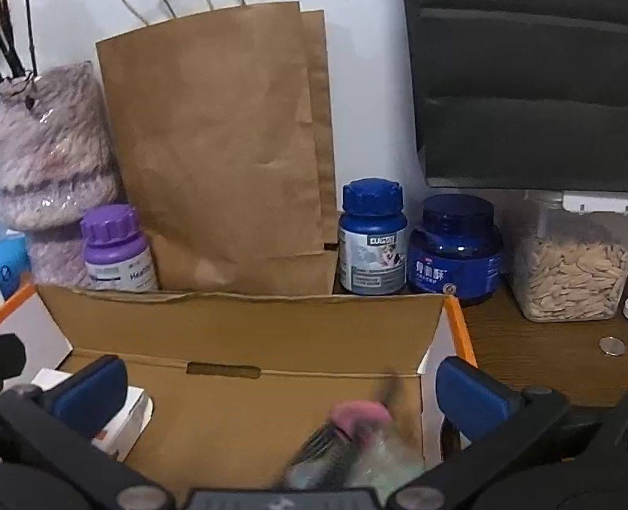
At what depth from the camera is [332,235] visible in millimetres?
425

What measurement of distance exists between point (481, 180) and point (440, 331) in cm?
11.1

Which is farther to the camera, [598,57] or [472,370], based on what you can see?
[598,57]

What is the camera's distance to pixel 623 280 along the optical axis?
347 mm

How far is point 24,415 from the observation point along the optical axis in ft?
0.231

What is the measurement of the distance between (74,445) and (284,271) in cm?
34.9

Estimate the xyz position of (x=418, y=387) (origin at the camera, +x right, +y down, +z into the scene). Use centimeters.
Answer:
(7.3, 9.2, 31.4)

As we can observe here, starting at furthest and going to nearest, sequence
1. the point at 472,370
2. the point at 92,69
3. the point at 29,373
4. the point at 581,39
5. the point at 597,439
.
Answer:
the point at 92,69
the point at 29,373
the point at 581,39
the point at 472,370
the point at 597,439

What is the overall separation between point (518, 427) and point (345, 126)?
392 mm

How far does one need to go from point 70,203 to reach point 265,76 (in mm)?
210

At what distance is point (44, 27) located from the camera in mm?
423

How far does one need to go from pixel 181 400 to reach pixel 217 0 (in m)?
0.354

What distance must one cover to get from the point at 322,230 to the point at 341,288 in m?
0.059

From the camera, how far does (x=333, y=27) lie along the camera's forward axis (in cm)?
39.7

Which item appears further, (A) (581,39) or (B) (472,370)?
(A) (581,39)

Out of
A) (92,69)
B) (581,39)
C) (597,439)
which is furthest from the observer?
(92,69)

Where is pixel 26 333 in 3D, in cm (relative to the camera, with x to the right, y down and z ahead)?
(-22.2, 6.2, 31.6)

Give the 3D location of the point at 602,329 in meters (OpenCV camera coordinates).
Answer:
(0.252, 0.065, 0.354)

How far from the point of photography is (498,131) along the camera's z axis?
0.304m

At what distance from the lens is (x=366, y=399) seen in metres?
0.308

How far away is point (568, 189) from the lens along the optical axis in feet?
1.014

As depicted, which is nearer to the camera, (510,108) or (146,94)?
(510,108)

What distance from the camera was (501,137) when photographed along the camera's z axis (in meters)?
0.305
